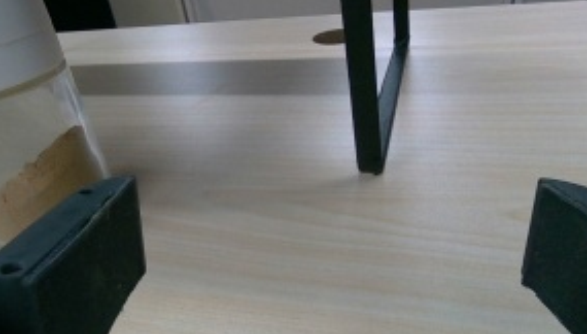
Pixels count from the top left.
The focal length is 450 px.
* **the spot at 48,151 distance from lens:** 20 cm
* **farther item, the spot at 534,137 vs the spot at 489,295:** The spot at 534,137
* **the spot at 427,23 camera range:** 48 cm
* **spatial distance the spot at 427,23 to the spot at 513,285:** 37 cm
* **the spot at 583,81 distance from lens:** 32 cm
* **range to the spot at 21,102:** 19 cm
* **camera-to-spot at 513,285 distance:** 17 cm
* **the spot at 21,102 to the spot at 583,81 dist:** 35 cm
